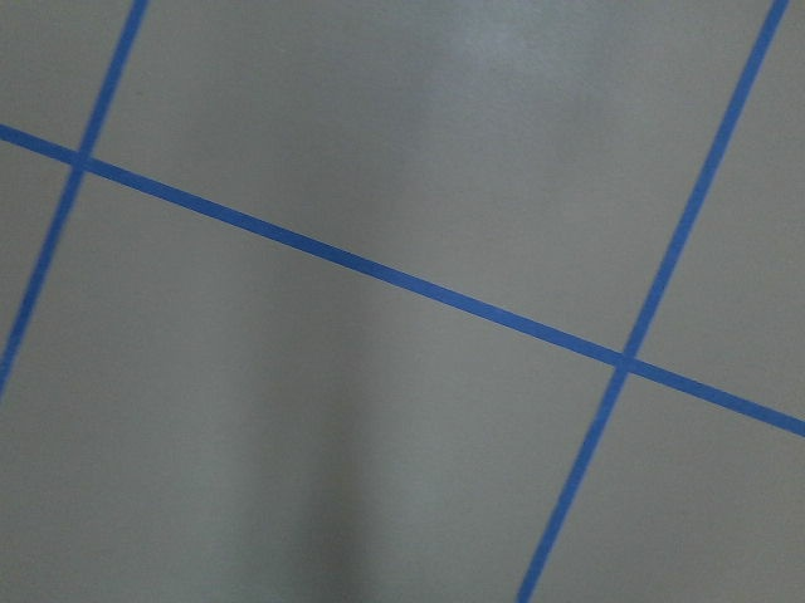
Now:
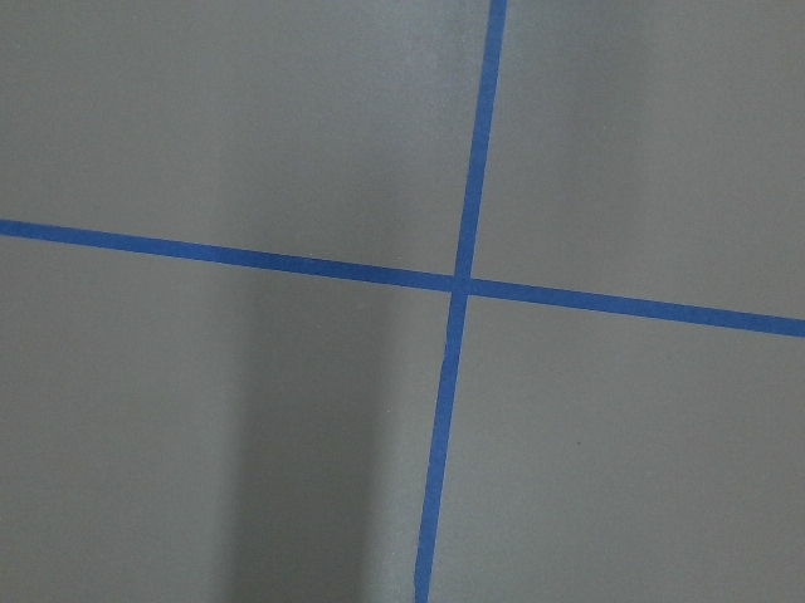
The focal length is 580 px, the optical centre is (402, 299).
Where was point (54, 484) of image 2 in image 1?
[109, 426]
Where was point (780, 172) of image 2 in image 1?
out of view
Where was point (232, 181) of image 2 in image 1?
[349, 187]
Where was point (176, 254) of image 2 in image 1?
[279, 241]
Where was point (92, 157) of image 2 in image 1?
[219, 127]
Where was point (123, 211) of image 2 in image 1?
[238, 187]
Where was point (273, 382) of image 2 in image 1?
[341, 383]
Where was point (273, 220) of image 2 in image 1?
[379, 234]
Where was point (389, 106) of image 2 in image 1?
[514, 157]
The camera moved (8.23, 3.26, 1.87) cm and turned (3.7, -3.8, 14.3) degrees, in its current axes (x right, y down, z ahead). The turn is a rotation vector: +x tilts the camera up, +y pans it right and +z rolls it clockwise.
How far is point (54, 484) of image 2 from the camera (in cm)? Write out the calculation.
In image 1: (109, 426)
Lens distortion: small
With the camera's turn undone = (109, 426) rotated by (-3.7, 3.8, -14.3) degrees = (194, 525)
Disparity in x = 194 − 54 = 140 px
Pixels from centre = 194 − 402 = -208 px
Depth = (focal length × move right − pixels from centre × move ahead) ÷ disparity = (580 × 8.23 − (-208) × 1.87) ÷ 140 = (4773.4 − (-388.96)) ÷ 140 = 5162.36 ÷ 140 = 36.9 cm
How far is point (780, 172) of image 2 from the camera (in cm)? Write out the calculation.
In image 1: out of view, so can't triangulate
Depth by eye ≈ 33.9 cm
